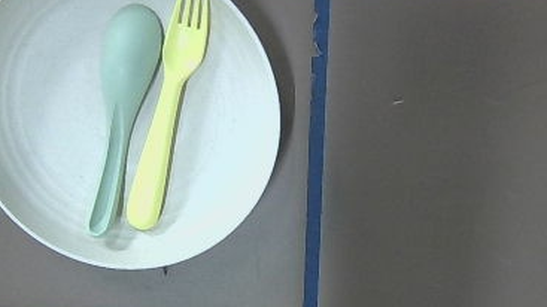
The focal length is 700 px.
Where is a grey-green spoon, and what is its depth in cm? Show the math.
Position in the image: (118, 96)
Edge pixels: (101, 237), (140, 5)
Size in pixels = √((140 − 101)² + (237 − 5)²) = 235 px
Physical size ≈ 15.2 cm
Depth = focal length × physical size / size in pixels = 700 × 15.2 / 235 = 45.3 cm
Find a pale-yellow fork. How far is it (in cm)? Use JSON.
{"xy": [164, 118], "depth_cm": 44.5}
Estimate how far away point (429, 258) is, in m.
0.474
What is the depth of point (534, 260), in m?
0.470
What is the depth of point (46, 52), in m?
0.446
